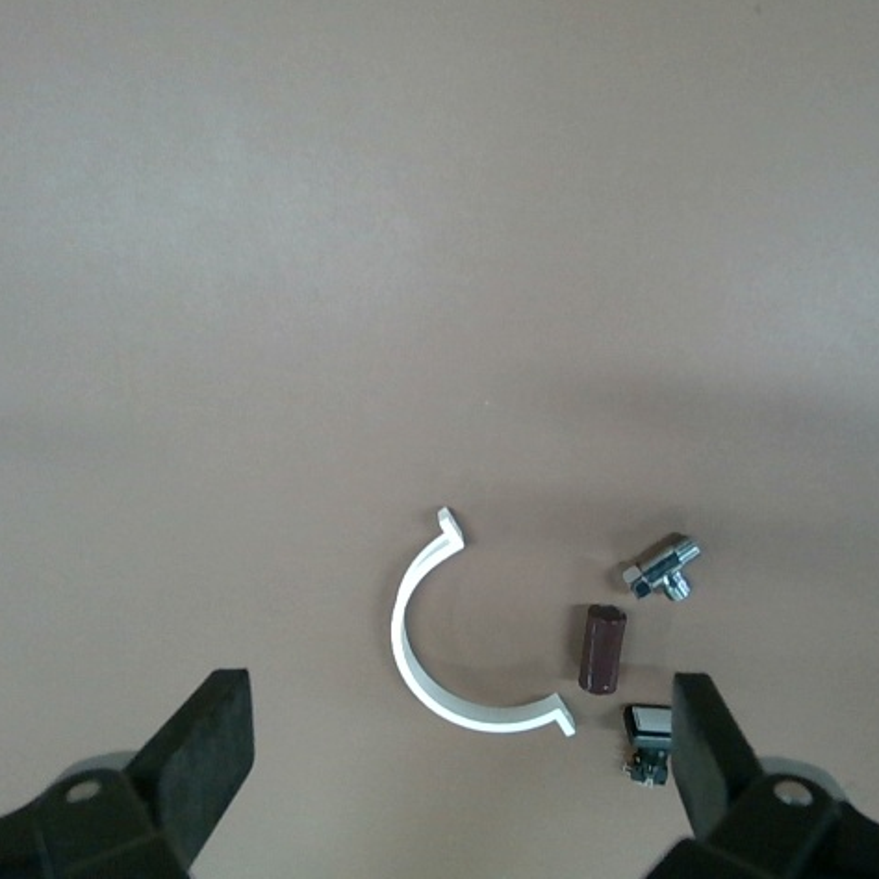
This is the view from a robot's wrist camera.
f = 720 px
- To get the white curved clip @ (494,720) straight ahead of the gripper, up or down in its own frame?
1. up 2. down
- 2
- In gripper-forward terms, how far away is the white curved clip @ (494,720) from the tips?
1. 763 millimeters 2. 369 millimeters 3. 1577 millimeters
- 2
